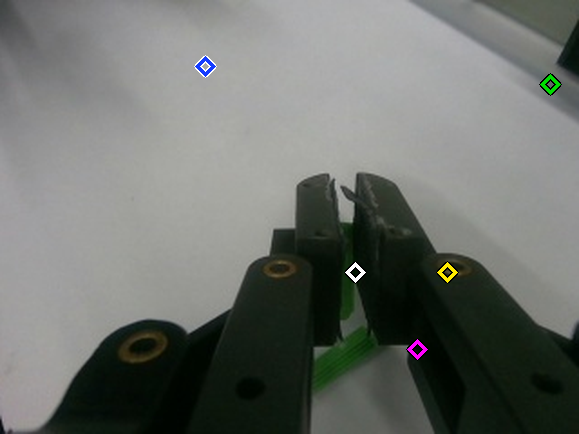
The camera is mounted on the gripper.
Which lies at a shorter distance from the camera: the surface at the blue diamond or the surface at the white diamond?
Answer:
the surface at the white diamond
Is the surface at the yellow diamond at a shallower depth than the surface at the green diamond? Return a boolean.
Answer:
true
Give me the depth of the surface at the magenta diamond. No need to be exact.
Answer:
around 75 mm
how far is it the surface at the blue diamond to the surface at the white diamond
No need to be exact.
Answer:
around 120 mm
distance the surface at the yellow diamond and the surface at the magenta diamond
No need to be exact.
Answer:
around 17 mm
